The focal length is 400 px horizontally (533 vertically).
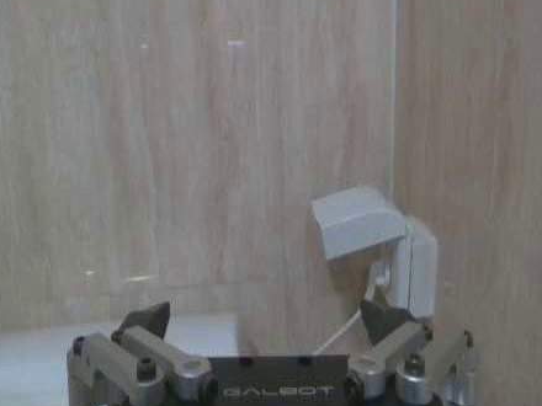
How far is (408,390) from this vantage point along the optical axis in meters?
0.131

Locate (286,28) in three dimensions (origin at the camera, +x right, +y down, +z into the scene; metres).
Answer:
(0.022, -0.196, 0.597)

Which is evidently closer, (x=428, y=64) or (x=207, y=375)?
(x=207, y=375)

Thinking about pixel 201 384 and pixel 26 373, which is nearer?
pixel 201 384

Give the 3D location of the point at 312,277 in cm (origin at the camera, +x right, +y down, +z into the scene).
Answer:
(6.6, 9.0, 65.5)

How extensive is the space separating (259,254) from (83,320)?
0.296 m

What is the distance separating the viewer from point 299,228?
0.644 m

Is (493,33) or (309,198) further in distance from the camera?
(309,198)

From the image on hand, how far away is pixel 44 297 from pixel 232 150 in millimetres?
346

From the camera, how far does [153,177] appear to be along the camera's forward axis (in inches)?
24.12

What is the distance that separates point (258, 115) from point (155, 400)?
20.13 inches

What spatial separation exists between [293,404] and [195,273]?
21.00 inches

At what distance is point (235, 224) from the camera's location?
2.087 feet

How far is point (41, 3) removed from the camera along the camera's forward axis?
1.818 feet

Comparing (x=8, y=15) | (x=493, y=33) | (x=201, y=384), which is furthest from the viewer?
(x=8, y=15)

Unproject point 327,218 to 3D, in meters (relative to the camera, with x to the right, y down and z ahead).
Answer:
(0.072, 0.015, 0.528)

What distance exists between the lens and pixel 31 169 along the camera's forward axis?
0.589m

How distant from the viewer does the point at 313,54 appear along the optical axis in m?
0.606

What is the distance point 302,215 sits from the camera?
0.641m

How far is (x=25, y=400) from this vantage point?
1.387 feet

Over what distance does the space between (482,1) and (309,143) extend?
27.8 centimetres

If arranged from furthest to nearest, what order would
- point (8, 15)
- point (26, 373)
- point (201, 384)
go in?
point (8, 15) → point (26, 373) → point (201, 384)

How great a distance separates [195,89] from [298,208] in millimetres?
212
